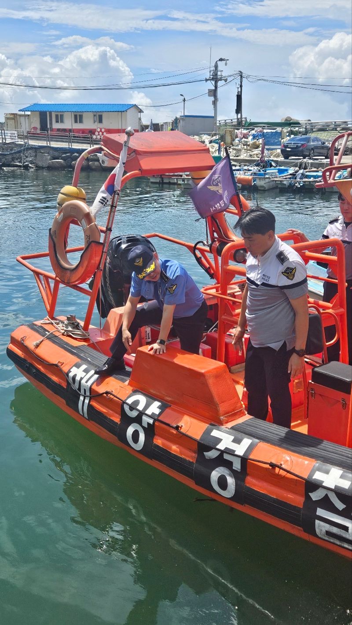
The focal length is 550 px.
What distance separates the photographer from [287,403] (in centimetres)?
367

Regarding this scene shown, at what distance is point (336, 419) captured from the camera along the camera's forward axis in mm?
3611

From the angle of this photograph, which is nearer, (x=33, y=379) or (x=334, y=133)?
(x=33, y=379)

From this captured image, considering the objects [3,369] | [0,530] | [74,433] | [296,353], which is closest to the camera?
[296,353]

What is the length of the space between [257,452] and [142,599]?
3.91 ft

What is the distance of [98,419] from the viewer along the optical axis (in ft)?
15.3

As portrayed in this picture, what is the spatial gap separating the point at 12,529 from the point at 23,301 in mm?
5662

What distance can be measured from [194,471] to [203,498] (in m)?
0.61

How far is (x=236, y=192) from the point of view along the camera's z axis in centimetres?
585

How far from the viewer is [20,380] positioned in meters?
6.60

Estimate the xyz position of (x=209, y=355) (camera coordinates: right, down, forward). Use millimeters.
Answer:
(320, 418, 5285)

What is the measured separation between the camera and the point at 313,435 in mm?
3713

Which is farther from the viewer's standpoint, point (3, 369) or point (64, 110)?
point (64, 110)

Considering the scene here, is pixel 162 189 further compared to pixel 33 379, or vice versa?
pixel 162 189

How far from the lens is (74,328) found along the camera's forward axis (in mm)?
5770

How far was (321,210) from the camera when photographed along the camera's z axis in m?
24.3

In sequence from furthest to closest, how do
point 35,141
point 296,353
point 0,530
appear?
point 35,141, point 0,530, point 296,353

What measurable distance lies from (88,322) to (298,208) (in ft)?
67.2

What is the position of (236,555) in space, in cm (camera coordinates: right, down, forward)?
(42, 167, 378)

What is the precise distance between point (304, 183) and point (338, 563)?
27.4 meters

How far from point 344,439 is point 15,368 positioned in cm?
456

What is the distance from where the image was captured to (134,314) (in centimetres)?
446

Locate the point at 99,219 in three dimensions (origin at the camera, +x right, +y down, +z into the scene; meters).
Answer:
(-2.78, -3.39, 19.98)
